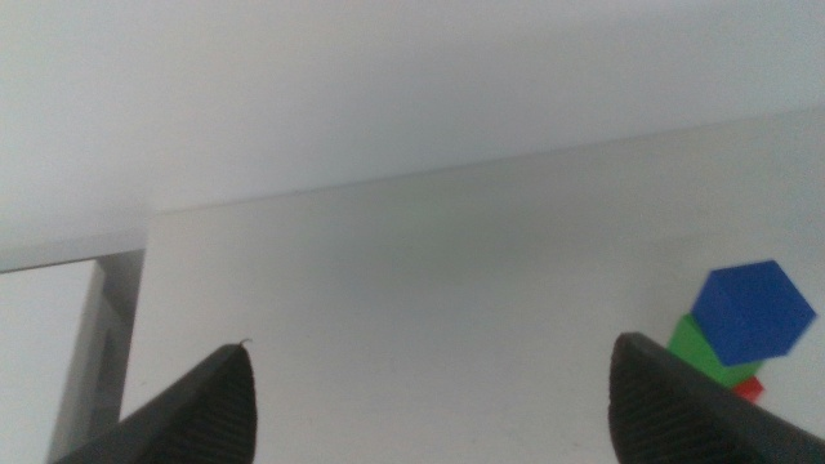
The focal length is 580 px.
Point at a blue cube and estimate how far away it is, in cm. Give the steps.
Location: (756, 309)
Edge pixels: (726, 268), (778, 355)
Size in pixels = √((778 - 726)² + (355 - 268)²) = 101 px
Actual size ≈ 7.0 cm
Depth = focal length · actual size / size in pixels = 580 · 7.0 / 101 = 40.2 cm
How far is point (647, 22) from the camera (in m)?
0.633
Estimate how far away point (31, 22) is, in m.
0.508
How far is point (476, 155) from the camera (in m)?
0.722
